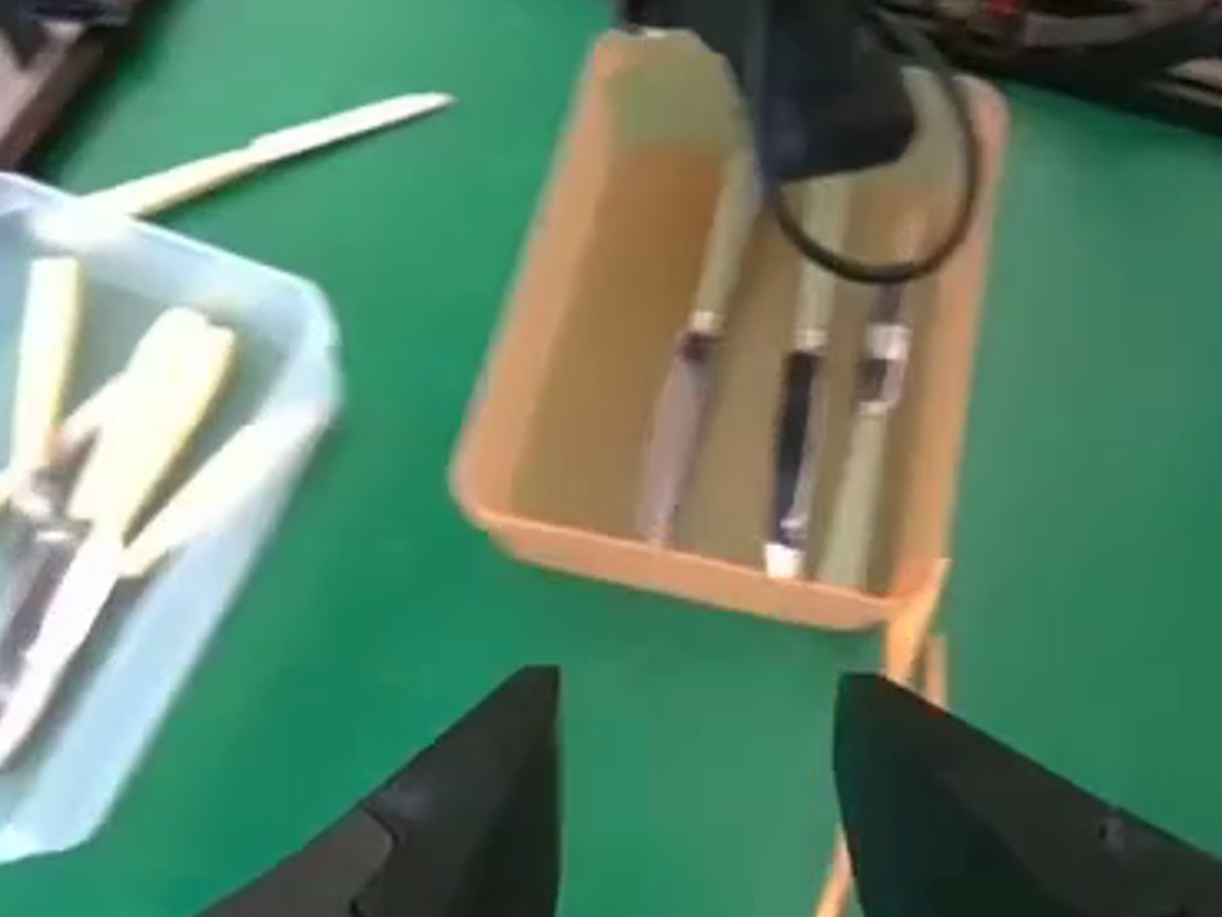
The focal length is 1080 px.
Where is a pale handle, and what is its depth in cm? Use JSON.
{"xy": [51, 274], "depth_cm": 51.1}
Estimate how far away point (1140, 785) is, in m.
0.430
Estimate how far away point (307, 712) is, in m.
0.450
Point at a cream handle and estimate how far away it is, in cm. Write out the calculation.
Location: (184, 350)
Opposite edges: (94, 523), (205, 319)
Apparent span = √((205 - 94)² + (523 - 319)²) = 232 px
Physical span ≈ 10.8 cm
Distance from the camera = focal length × physical span / apparent span = 1080 × 10.8 / 232 = 50.3 cm
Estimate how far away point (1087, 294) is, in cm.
51.4
